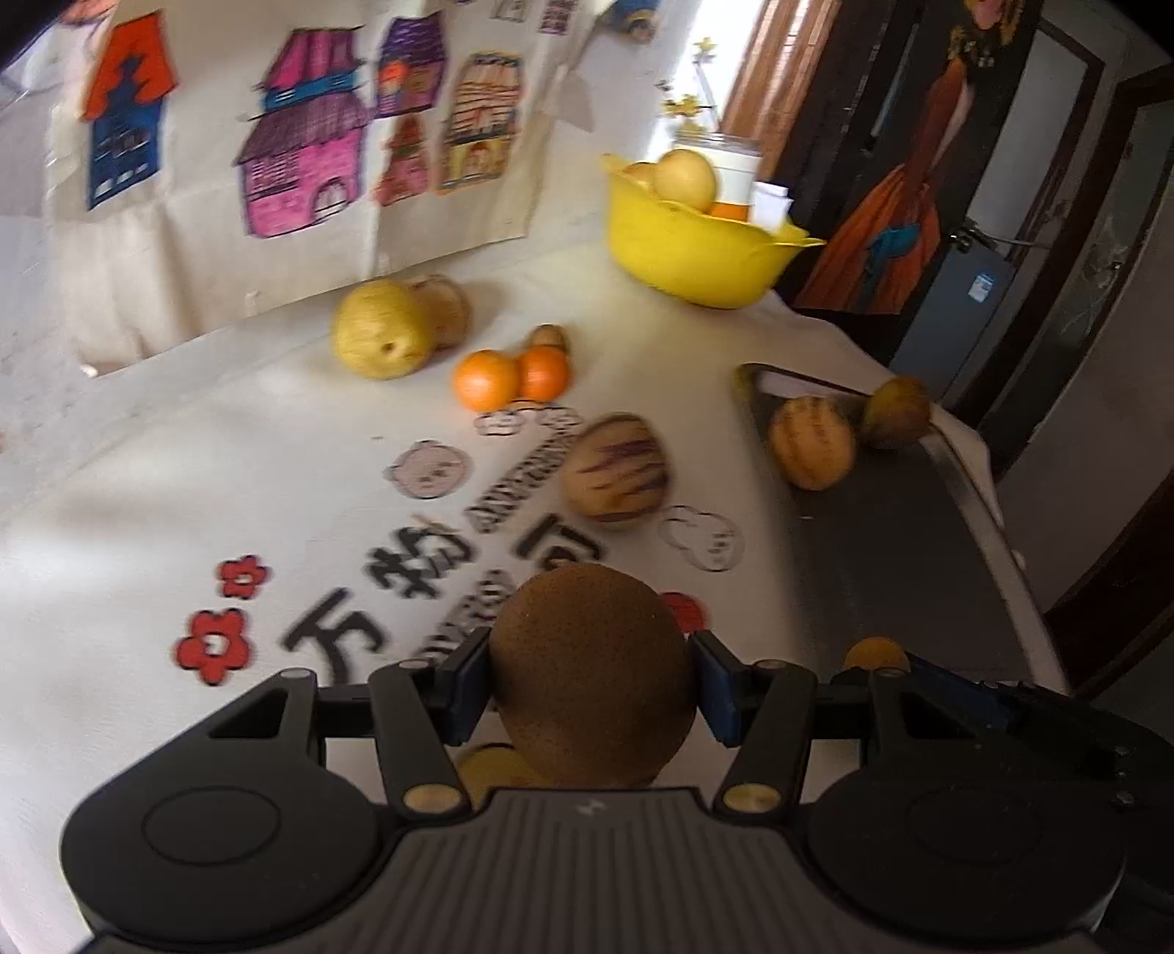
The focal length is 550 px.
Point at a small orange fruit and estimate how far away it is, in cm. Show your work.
Position in the image: (486, 376)
Endpoints: (452, 385), (519, 376)
Size in the image = sqrt((519 - 452)^2 + (385 - 376)^2) = 68 px
True size: about 3.5 cm
Depth = focal length * true size / size in the image = 550 * 3.5 / 68 = 28.3 cm
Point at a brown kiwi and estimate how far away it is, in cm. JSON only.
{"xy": [593, 671], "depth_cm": 11.7}
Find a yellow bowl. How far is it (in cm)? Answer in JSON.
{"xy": [703, 260], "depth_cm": 41.6}
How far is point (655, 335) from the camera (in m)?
0.41
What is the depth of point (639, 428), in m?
0.23
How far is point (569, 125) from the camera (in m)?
0.39
